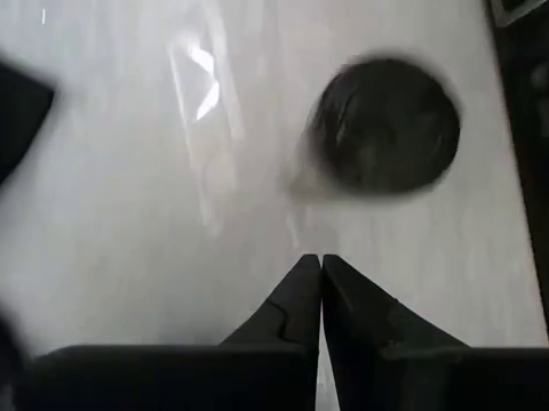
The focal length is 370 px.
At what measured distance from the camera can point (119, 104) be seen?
0.20 meters

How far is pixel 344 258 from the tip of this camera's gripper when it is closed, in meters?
0.11

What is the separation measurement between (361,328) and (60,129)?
19.4 cm

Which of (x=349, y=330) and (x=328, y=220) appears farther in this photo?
(x=328, y=220)

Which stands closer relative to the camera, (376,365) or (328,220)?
(376,365)

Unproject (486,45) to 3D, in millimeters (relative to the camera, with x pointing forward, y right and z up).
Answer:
(223, 131, 99)

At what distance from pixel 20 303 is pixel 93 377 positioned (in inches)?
7.86

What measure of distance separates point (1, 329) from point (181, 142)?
0.434 feet

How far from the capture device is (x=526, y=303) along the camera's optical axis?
22.3 centimetres

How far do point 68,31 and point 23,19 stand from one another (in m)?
0.02

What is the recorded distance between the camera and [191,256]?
0.20 m

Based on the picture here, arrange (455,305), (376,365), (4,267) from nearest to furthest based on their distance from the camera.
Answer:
(376,365)
(4,267)
(455,305)

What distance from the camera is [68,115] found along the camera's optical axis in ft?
0.65

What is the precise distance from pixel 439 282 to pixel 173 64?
0.20m

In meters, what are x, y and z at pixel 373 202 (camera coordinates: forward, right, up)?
(0.214, 0.058, 0.002)

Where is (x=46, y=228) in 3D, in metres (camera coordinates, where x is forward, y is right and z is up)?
(0.196, -0.118, -0.012)

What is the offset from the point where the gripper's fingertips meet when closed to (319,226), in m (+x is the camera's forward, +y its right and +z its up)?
(0.102, 0.012, 0.008)

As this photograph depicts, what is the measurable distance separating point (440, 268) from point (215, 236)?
13.4 centimetres

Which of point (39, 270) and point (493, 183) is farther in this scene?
point (493, 183)

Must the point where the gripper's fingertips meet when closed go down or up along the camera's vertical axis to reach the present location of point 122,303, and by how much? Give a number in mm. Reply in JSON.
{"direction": "down", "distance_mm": 32}

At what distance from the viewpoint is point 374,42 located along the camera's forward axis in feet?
0.71

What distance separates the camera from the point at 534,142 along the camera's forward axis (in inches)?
8.78

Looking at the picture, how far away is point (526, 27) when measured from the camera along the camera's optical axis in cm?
21.7

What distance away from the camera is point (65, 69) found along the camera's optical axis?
19.8 centimetres

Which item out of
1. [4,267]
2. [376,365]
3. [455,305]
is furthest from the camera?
[455,305]

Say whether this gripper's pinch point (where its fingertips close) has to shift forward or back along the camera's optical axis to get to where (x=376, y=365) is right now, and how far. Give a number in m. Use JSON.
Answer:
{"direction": "back", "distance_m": 0.051}

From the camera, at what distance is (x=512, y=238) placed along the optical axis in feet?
0.73
